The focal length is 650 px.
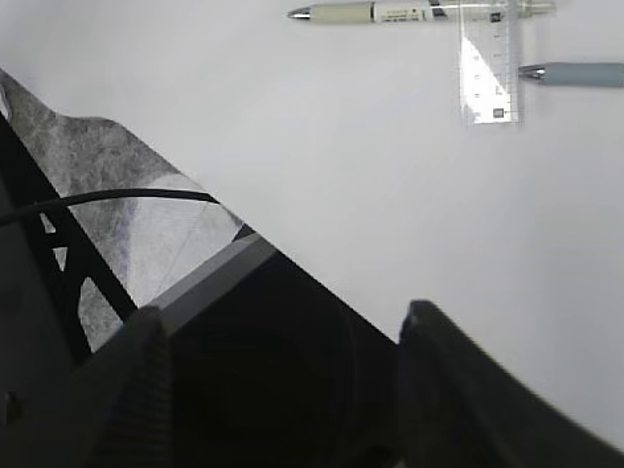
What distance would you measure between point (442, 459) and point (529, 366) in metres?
0.277

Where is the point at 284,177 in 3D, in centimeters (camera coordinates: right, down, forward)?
(-1.7, -3.5, 40.2)

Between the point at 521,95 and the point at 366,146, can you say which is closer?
the point at 521,95

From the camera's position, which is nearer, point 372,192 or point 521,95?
point 521,95

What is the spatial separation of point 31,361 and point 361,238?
0.920 feet

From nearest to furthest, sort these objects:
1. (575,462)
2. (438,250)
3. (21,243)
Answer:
(575,462) → (438,250) → (21,243)

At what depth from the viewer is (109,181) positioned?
1.412 m

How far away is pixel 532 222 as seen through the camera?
0.350m

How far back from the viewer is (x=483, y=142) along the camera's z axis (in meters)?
0.357

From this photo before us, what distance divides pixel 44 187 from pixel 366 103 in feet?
0.864

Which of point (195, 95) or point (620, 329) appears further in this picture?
point (195, 95)

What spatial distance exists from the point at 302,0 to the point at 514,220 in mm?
183

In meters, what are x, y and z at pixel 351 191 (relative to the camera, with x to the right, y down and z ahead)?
(0.023, -0.026, 0.386)

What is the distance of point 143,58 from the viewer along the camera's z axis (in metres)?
0.440

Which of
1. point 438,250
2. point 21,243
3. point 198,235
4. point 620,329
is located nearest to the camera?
point 620,329

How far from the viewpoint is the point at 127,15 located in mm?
444

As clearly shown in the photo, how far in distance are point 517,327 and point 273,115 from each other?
7.40 inches

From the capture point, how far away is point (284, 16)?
1.306ft

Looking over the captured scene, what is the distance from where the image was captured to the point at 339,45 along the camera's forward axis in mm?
385

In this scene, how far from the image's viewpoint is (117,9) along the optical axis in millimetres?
447

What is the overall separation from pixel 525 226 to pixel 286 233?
13.9cm

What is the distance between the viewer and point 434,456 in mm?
101

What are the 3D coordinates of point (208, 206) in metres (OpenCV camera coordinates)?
(-0.211, -0.055, 1.310)
